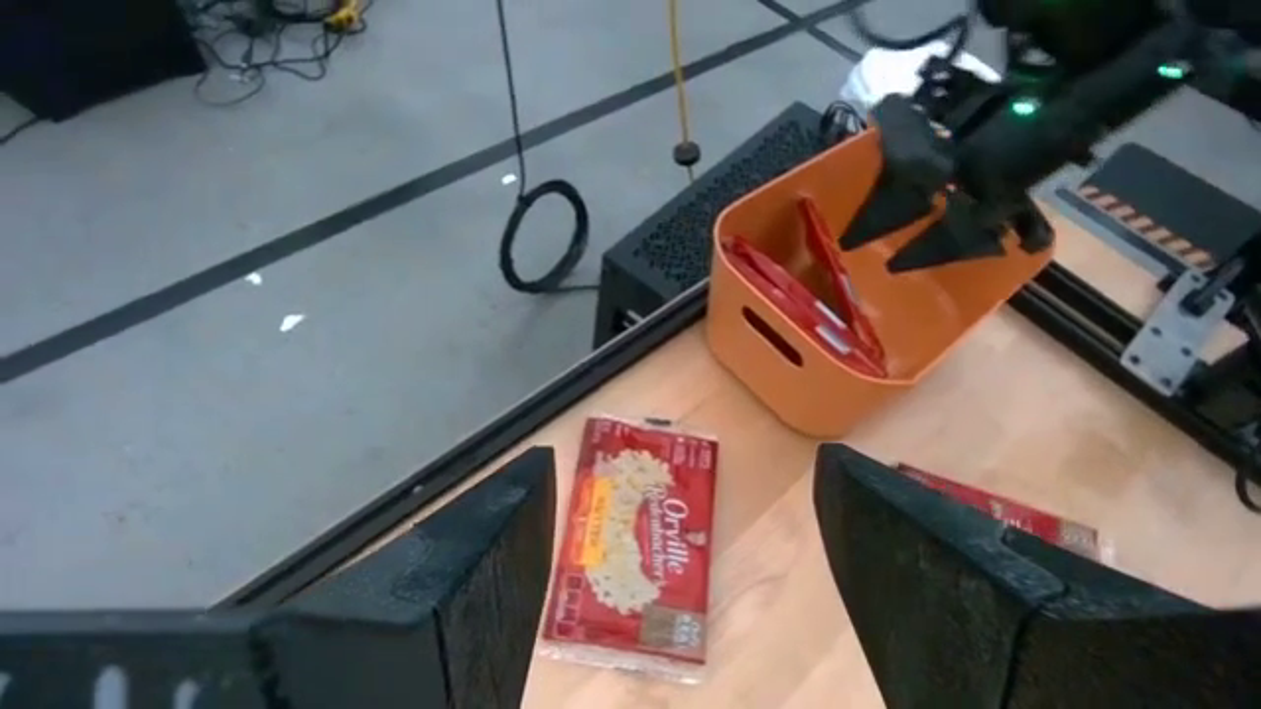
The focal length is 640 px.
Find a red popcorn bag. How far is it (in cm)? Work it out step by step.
Pixel: (627, 603)
Edge pixels: (619, 668), (665, 422)
Apparent size = sqrt((665 - 619)**2 + (668 - 422)**2) = 250 px
Physical size ~ 17.4 cm
Distance from the camera = focal length * physical size / apparent size = 640 * 17.4 / 250 = 44.5 cm
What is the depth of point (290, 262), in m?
1.590
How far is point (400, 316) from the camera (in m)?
1.536
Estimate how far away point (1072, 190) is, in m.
2.195
